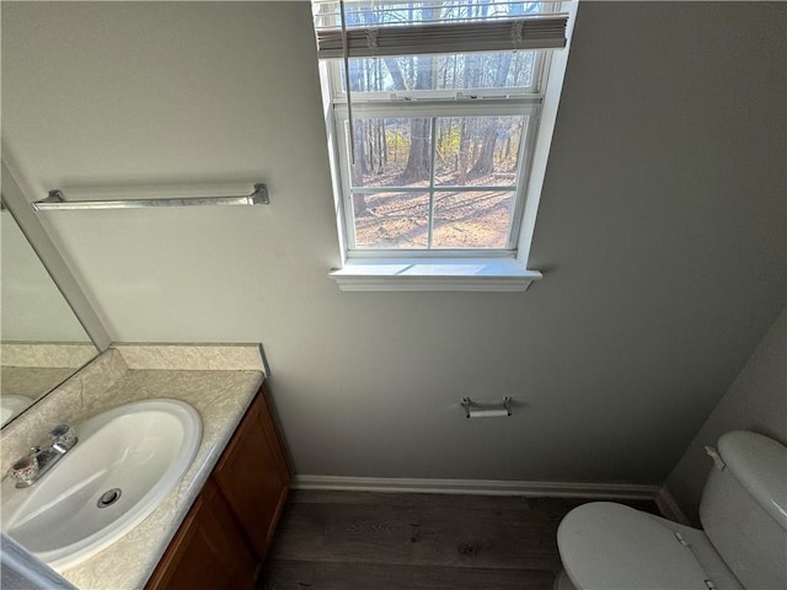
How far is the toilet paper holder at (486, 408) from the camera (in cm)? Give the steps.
Edges: (460, 405), (512, 405)
Actual size ≈ 21.3 cm
Apparent size = 512 - 460 = 52 px
Focal length ≈ 320 px
Depth = focal length · actual size / apparent size = 320 · 21.3 / 52 = 131.1 cm
